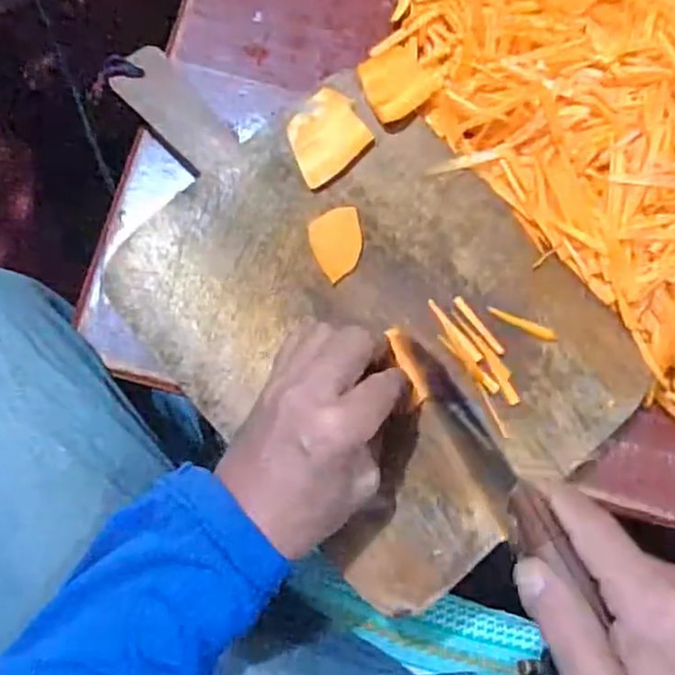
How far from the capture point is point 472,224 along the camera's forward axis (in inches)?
17.61

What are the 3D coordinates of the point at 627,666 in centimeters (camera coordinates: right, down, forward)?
(11.7, 13.3, 27.9)

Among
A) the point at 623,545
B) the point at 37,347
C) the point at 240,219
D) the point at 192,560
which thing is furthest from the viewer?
the point at 240,219

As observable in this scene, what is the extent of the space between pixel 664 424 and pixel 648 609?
0.202 meters

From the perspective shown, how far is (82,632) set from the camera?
0.348 metres

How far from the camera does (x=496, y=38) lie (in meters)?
0.458

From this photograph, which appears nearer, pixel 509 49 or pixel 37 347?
pixel 37 347

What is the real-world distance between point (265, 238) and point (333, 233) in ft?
0.144

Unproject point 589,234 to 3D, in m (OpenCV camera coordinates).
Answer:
(0.159, -0.065, 0.433)

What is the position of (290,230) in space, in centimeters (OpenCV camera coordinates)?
(-3.0, -6.9, 44.2)

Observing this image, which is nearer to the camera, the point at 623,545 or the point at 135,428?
the point at 623,545

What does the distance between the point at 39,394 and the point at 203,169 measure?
174 mm

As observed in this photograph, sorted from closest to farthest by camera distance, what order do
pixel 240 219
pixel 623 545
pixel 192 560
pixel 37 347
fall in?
pixel 623 545, pixel 192 560, pixel 37 347, pixel 240 219

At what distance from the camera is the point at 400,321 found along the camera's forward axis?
0.432 meters

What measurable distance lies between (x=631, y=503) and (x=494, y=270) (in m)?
0.177

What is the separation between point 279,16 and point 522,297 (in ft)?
0.876

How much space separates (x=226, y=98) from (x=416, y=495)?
29.3 cm

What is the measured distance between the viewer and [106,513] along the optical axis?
39.3cm

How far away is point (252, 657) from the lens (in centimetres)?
40.8

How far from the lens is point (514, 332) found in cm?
43.5

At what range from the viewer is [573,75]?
43.3 cm

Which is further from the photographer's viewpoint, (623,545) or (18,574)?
(18,574)

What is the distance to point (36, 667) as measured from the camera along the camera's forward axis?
1.125ft
